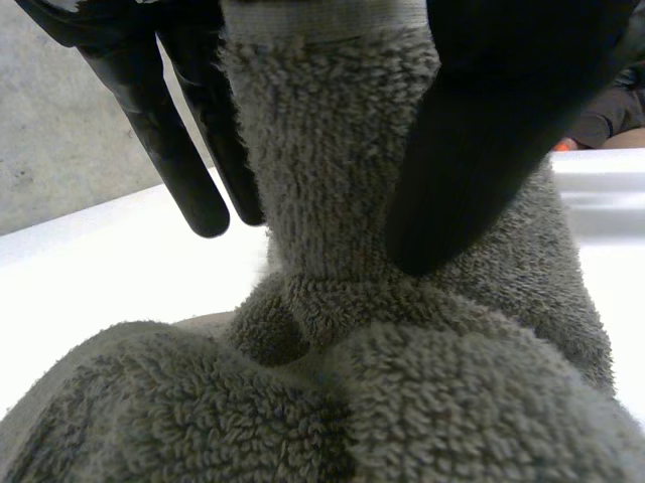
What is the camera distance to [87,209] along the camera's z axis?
25.92 inches

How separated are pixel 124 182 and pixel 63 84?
18.2cm

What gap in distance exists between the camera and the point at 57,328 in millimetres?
274

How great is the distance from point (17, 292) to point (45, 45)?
1.487ft

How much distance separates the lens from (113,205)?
0.658m

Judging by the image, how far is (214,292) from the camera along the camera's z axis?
29.8 centimetres

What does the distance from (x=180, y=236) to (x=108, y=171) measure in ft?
1.196

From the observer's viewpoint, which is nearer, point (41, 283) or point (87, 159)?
point (41, 283)

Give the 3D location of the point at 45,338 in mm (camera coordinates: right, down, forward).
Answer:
(-185, 63, 262)

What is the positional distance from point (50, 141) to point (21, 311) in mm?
415

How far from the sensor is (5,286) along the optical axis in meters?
0.363

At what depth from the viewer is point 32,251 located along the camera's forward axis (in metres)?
0.466

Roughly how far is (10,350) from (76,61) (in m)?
0.567

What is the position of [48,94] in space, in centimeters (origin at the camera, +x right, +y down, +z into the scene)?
(-42.3, -23.3, 60.3)

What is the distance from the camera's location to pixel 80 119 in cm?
64.9

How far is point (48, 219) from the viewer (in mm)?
615

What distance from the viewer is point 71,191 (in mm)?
643

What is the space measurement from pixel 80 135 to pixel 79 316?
0.489 meters

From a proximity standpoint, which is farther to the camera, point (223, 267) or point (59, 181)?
point (59, 181)

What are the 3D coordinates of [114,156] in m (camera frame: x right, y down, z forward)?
(-0.377, -0.160, 0.708)
